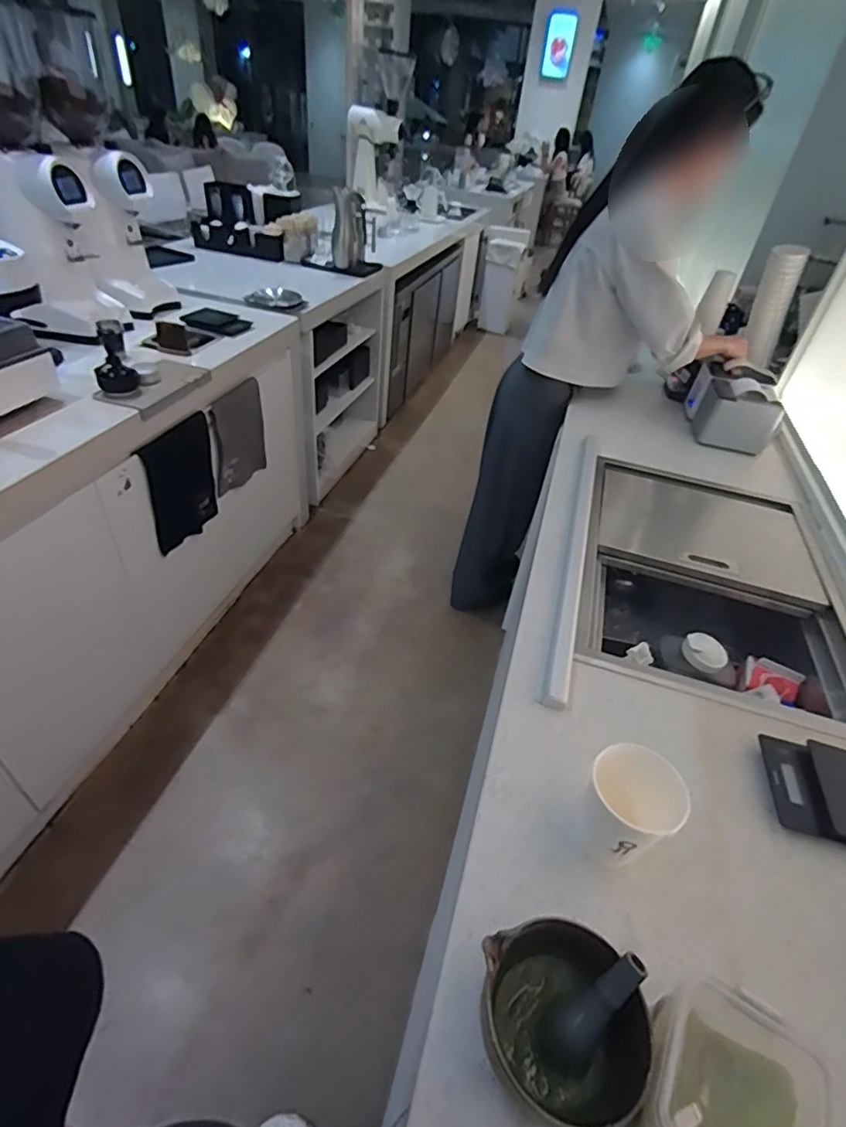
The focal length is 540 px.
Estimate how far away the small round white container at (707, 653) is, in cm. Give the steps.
Opposite edges: (681, 653), (728, 653)
Real span ≈ 7.7 cm
Span in pixels = 728 - 681 = 47 px
Depth = focal length * real span / span in pixels = 540 * 7.7 / 47 = 88.5 cm
